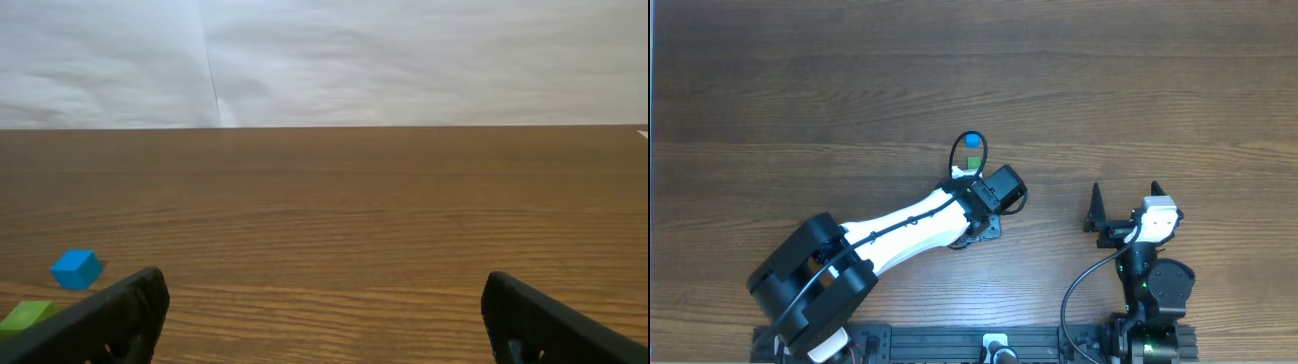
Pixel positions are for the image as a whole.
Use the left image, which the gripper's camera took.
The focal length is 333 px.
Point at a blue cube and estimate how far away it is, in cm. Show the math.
Position in the image: (75, 268)
Edges: (63, 255), (92, 283)
Size in the image = sqrt((92 - 63)^2 + (283 - 255)^2) = 40 px
Real size: about 4.0 cm
Distance = focal length * real size / size in the image = 333 * 4.0 / 40 = 33.3 cm
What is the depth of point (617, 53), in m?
0.538
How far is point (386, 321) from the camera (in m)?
0.281
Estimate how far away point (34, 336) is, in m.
0.064
